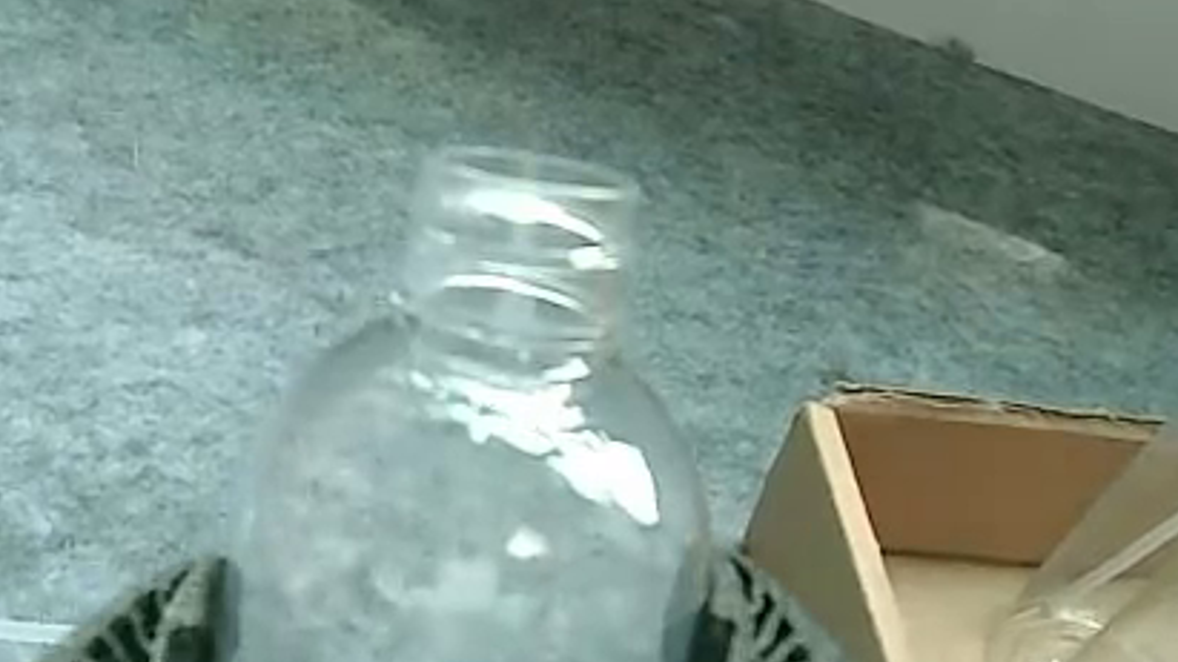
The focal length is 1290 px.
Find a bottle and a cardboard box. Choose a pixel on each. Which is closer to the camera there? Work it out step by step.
Bottle: at (471, 583), depth ≈ 11.1 cm
Cardboard box: at (910, 508), depth ≈ 25.5 cm
Depths: 11.1 < 25.5
Answer: bottle
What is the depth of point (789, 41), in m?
0.415
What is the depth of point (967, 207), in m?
0.365
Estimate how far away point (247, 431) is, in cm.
26.3
